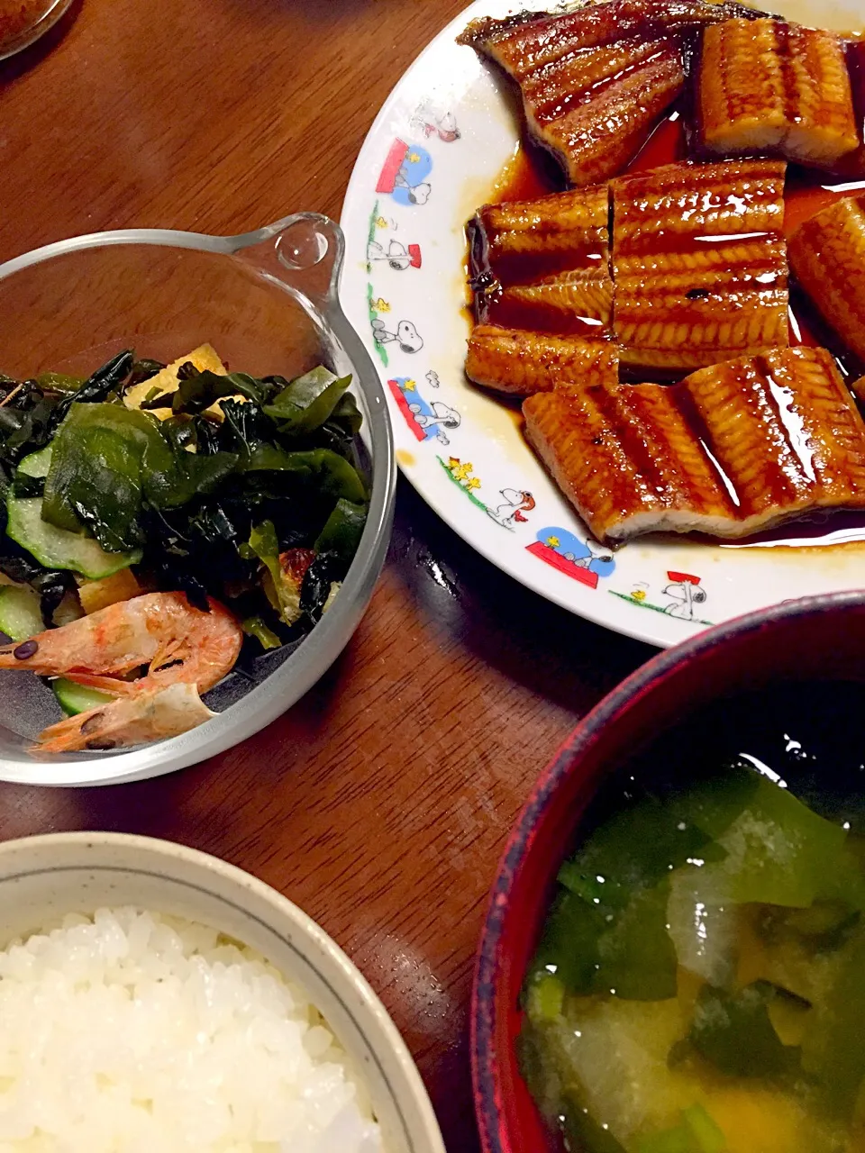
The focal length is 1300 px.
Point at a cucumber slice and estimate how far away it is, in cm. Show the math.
Location: (60, 542)
Edges: (6, 510), (119, 571)
Size in pixels = √((119 - 6)² + (571 - 510)²) = 128 px
Physical size ≈ 3.5 cm
Depth = focal length · physical size / size in pixels = 1300 · 3.5 / 128 = 35.5 cm
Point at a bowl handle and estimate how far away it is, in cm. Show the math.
Location: (299, 255)
Edges: (234, 237), (341, 271)
Size in pixels = √((341 - 234)² + (271 - 237)²) = 112 px
Physical size ≈ 3.1 cm
Depth = focal length · physical size / size in pixels = 1300 · 3.1 / 112 = 36.0 cm
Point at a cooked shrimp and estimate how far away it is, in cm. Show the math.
Location: (128, 721)
Edges: (33, 748), (202, 703)
Size in pixels = √((202 - 33)² + (748 - 703)²) = 175 px
Physical size ≈ 4.4 cm
Depth = focal length · physical size / size in pixels = 1300 · 4.4 / 175 = 32.7 cm
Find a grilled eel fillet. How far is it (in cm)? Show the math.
Location: (699, 264)
Edges: (676, 373), (722, 163)
Size in pixels = √((722 - 676)² + (373 - 163)²) = 215 px
Physical size ≈ 7.1 cm
Depth = focal length · physical size / size in pixels = 1300 · 7.1 / 215 = 42.9 cm
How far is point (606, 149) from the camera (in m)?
0.446
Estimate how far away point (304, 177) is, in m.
0.429
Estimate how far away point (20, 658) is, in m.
0.342
